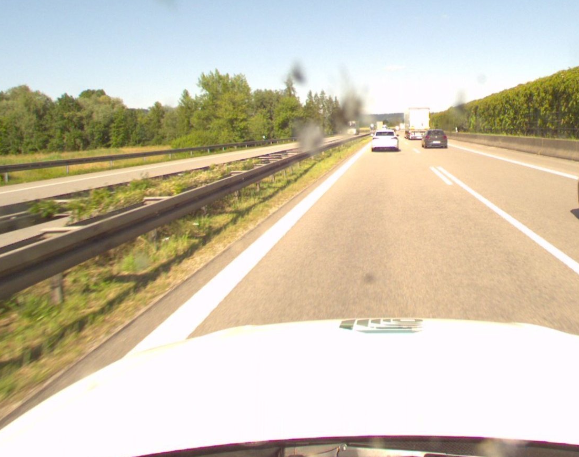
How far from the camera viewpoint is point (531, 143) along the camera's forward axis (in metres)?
27.8

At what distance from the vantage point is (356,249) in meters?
6.47

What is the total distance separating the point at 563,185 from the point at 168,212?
9679 mm

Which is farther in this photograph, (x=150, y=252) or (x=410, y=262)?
(x=150, y=252)

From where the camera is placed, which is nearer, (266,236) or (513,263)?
(513,263)

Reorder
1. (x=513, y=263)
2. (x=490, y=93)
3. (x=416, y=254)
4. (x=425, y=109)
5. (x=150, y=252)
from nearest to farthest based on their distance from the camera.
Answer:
(x=513, y=263) < (x=416, y=254) < (x=150, y=252) < (x=490, y=93) < (x=425, y=109)

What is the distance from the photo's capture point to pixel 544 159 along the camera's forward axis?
70.2ft

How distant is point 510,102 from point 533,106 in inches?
243

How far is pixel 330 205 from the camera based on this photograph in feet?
32.7

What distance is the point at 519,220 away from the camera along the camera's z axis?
25.4ft

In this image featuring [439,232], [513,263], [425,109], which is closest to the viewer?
[513,263]

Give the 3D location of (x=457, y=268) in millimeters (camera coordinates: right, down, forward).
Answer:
(1777, 426, 5295)

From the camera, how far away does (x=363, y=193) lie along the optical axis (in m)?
11.6

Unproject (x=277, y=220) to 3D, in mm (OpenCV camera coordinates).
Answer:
(-135, -145, 8576)

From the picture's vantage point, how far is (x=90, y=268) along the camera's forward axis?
5.93m

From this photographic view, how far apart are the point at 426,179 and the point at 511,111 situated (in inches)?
1102

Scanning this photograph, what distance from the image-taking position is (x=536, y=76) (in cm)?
3113

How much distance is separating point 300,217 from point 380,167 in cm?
1034

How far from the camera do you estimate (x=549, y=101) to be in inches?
1116

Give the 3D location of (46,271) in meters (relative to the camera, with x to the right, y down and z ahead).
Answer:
(-1.74, 0.27, 4.28)

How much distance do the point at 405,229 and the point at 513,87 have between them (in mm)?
35298

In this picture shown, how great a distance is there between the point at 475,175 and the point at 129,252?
1116 cm

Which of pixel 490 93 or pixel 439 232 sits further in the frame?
pixel 490 93
